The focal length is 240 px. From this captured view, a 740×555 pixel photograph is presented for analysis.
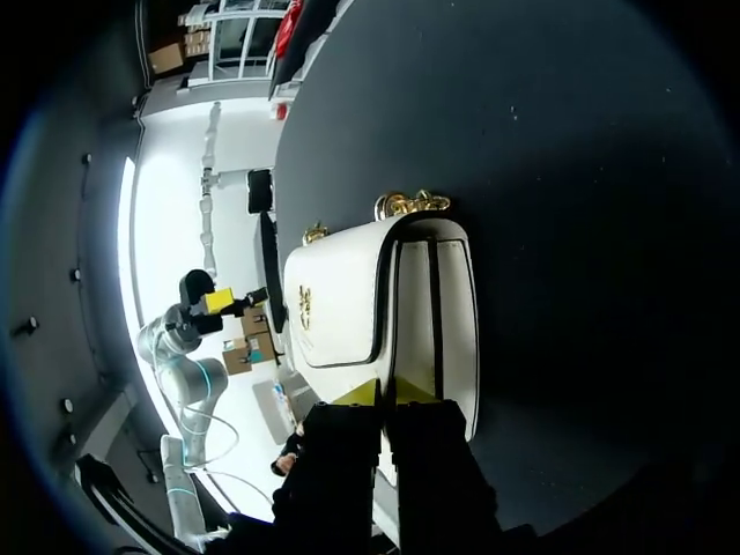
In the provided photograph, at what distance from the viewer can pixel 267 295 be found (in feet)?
1.232

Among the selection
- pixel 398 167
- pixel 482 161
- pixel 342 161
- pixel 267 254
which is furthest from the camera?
pixel 267 254

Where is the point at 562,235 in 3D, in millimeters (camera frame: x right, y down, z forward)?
(70, -21, 76)

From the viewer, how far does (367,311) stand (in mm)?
112

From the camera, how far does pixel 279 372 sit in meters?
2.591

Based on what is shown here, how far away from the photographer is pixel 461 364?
114 millimetres

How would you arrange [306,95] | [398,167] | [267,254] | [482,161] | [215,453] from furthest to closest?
[215,453]
[267,254]
[306,95]
[398,167]
[482,161]

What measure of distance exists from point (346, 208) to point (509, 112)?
0.183m

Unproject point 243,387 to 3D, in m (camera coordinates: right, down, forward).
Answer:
(-1.708, 1.220, 2.442)

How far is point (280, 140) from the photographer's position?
1.782 feet

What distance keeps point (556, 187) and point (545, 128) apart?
2.7cm

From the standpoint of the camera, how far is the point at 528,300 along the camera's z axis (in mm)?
94

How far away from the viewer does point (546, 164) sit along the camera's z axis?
74 mm

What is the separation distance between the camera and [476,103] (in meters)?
0.092

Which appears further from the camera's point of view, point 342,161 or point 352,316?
point 342,161

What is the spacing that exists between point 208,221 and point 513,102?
7.376 feet

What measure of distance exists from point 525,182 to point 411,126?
0.091 m

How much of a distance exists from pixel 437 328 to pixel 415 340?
0.039ft

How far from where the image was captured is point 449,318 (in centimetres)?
11.5

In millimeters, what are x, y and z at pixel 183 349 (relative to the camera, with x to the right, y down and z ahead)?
(-382, 118, 339)

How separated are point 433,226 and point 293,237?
423 mm

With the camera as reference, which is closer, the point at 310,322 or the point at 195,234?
the point at 310,322

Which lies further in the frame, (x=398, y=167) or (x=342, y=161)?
(x=342, y=161)
